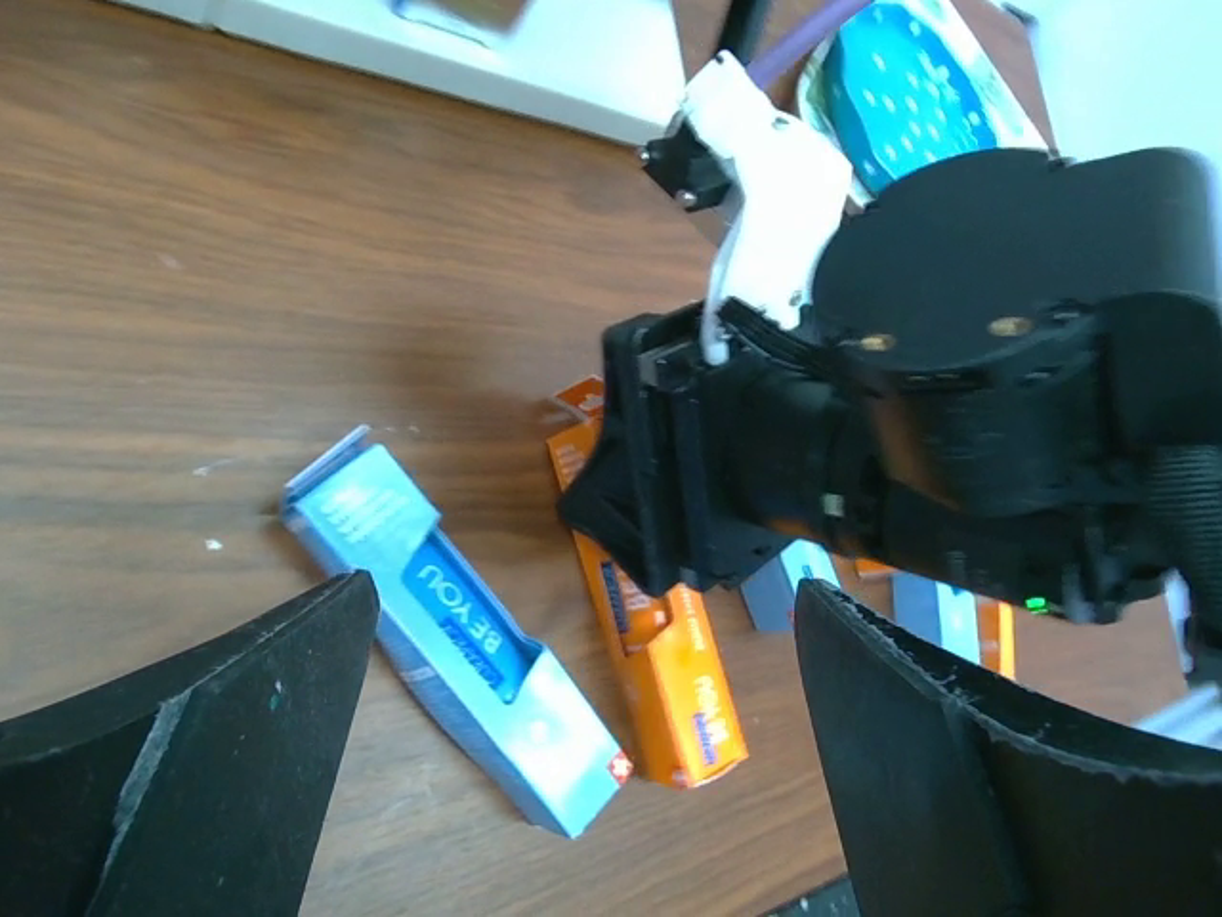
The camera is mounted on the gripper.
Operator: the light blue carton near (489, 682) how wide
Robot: I'd say 4.5cm.
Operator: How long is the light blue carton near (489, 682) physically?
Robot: About 16.6cm.
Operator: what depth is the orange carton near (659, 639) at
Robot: It's 31.3cm away.
